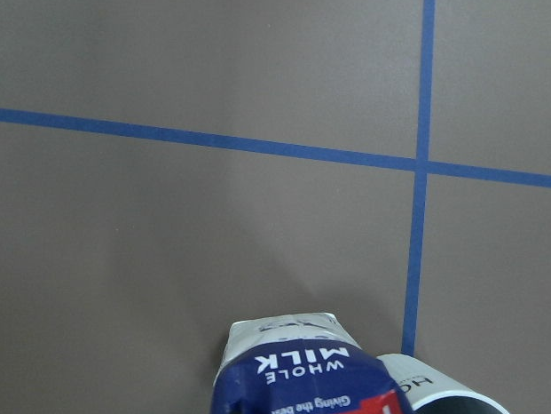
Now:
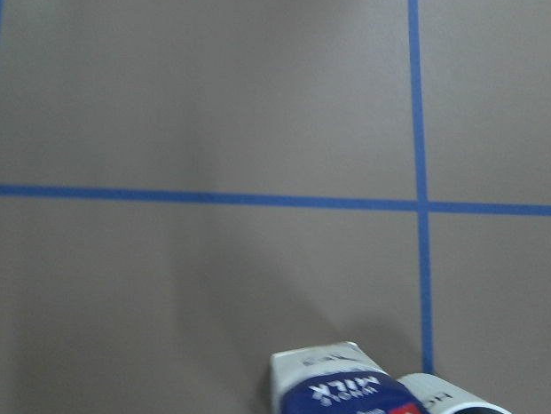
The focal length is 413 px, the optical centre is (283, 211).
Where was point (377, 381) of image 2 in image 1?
[346, 353]
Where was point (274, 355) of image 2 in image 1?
[235, 323]
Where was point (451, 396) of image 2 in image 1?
[431, 381]
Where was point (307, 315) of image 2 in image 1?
[277, 278]
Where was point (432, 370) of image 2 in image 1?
[412, 352]
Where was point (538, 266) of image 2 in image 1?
[545, 246]
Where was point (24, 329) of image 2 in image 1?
out of view
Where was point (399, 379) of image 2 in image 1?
[376, 357]
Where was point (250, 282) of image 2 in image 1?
[215, 235]
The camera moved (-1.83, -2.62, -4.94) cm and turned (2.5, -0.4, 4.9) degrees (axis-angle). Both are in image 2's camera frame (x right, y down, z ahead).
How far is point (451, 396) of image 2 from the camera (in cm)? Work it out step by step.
Same point in image 1: (431, 381)
Lens distortion: small
With the camera's turn undone = (431, 381) rotated by (-2.5, 0.4, -4.9) degrees = (452, 389)
Shift in y = 389 - 396 = -7 px, too small to triangulate
Depth ≈ 28.6 cm
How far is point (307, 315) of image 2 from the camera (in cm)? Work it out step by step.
Same point in image 1: (277, 278)
Lens distortion: small
With the camera's turn undone = (277, 278) rotated by (-2.5, 0.4, -4.9) degrees = (286, 297)
Shift in x = 286 - 307 = -21 px
Pixels from centre = 286 - 283 = 3 px
Depth = (focal length × move right - pixels from centre × move ahead) / shift = (413 × (-1.83) - 3 × (-4.94)) / (-21) = (-755.79 - (-14.82)) / (-21) = -740.97 / (-21) = 35.3 cm
